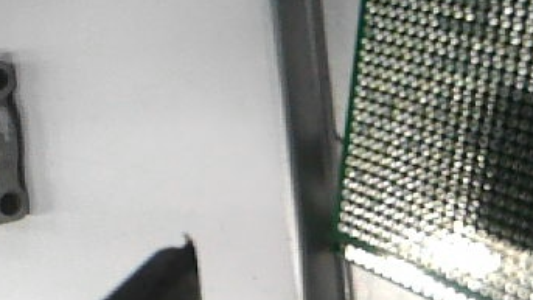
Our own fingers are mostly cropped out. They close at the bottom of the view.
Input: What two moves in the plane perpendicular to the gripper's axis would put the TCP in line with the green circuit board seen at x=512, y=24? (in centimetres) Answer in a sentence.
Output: Aligning the claw with the green circuit board seen at x=512, y=24 in the end effector's frame takes 2.1 cm right and 3.4 cm up.
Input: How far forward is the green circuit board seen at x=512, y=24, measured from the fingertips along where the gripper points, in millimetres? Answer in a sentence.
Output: Moving straight along its axis, the tool tip reaches the level of the green circuit board seen at x=512, y=24 after 33 mm.
